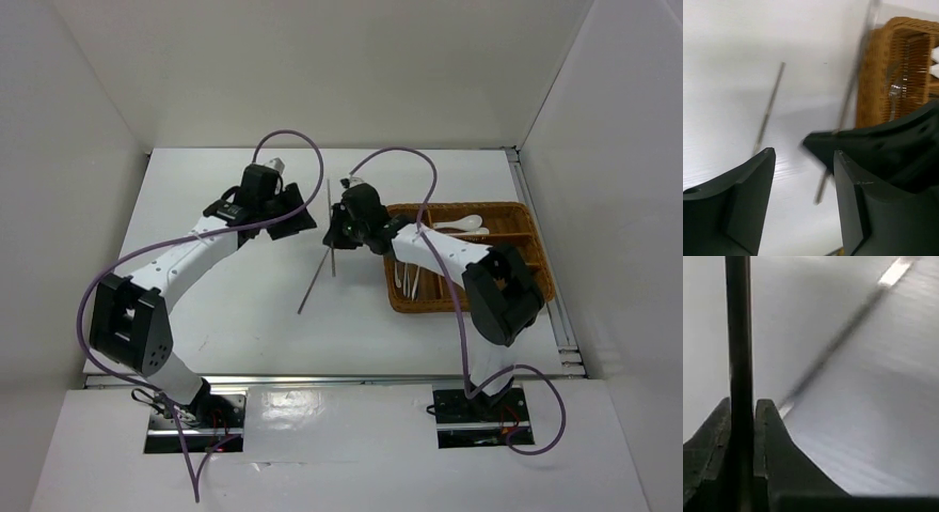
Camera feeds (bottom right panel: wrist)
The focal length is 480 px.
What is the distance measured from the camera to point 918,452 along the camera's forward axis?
23.1 cm

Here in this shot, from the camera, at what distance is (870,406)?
237 millimetres

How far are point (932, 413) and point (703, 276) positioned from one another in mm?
144

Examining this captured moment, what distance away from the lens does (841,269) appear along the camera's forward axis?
0.231m

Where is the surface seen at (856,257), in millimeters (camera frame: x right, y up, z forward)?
(21, 61, 228)

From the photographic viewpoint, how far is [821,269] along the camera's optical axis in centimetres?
23.5

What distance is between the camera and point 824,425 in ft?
0.814

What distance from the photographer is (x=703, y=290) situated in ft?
0.868

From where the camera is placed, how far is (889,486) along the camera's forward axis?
240mm

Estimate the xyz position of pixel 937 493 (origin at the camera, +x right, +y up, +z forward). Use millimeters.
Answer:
(58, -50, 231)

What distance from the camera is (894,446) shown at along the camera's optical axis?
235mm

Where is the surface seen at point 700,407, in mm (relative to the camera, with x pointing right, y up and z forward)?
(-66, -14, 278)

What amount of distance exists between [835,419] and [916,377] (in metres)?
0.046

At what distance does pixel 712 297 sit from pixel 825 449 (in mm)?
105

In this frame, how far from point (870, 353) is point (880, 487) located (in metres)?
0.066

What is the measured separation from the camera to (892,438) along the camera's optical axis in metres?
0.235
